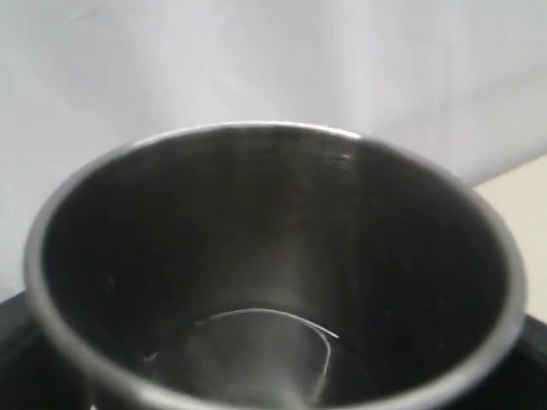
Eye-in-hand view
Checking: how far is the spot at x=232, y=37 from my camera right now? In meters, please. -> About 0.315 meters.
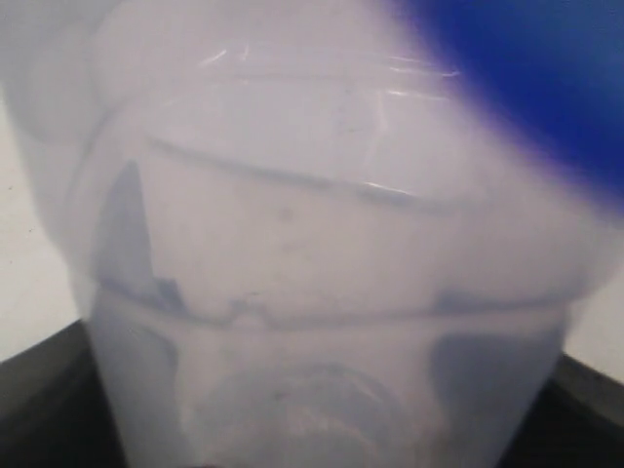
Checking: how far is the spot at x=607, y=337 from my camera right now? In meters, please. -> About 0.197 meters.
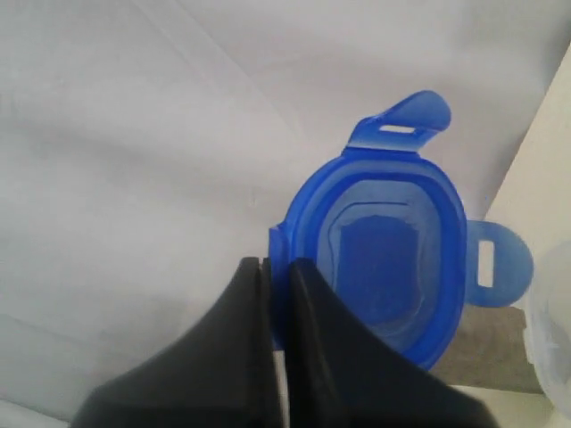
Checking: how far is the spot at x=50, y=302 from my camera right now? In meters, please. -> About 0.456 meters.
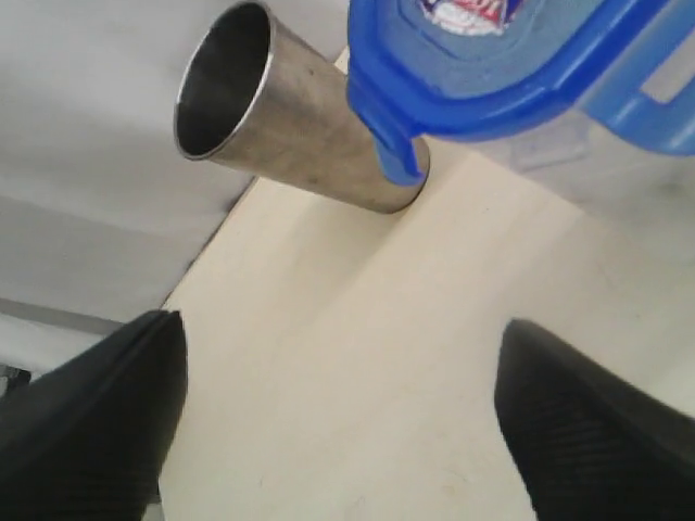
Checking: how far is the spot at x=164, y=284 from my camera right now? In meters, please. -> About 0.565 meters.
